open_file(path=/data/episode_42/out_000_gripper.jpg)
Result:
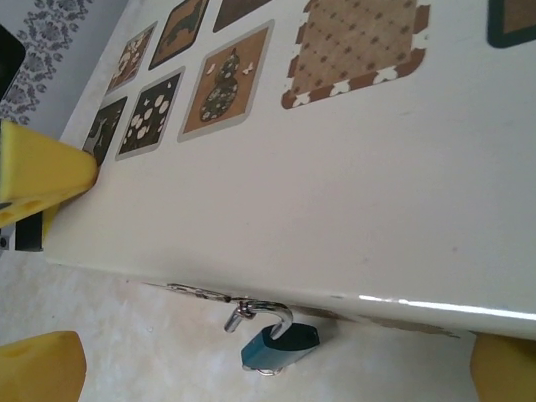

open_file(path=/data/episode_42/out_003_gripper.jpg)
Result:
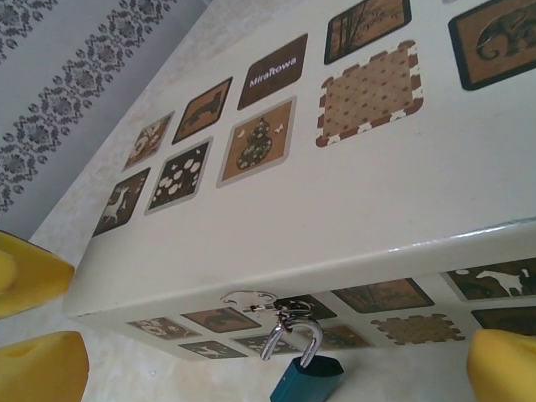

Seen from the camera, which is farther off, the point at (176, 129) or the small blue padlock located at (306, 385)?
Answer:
the point at (176, 129)
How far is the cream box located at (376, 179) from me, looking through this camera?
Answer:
11.5 centimetres
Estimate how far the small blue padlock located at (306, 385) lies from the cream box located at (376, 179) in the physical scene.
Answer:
9.6 centimetres
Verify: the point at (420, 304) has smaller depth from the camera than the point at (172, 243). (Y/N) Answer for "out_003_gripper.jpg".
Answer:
Y
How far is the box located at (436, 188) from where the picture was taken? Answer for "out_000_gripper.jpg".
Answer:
6.7 centimetres
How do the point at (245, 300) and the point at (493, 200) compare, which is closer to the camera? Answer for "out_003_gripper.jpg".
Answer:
the point at (493, 200)
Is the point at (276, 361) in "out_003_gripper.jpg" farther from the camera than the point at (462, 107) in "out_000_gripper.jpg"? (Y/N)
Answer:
Y
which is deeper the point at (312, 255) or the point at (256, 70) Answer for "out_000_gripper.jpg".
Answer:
the point at (256, 70)
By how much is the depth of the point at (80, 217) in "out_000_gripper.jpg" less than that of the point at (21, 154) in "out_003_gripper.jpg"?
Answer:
45.4 centimetres
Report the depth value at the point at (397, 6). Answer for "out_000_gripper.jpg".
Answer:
8.9 centimetres
